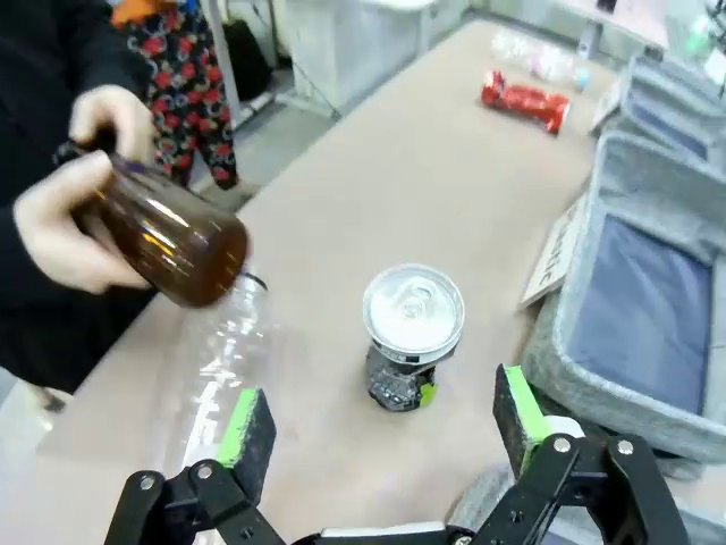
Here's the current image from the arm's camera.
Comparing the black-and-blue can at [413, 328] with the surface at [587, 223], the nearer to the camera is the black-and-blue can at [413, 328].
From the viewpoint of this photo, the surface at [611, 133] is 14in away.
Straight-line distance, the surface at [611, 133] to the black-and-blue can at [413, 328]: 13in.
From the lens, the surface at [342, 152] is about 19in away.
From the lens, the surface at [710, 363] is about 12in away.
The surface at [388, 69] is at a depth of 79in.
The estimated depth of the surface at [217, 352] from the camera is 13in.
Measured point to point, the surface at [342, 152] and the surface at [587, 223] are 11in apart.
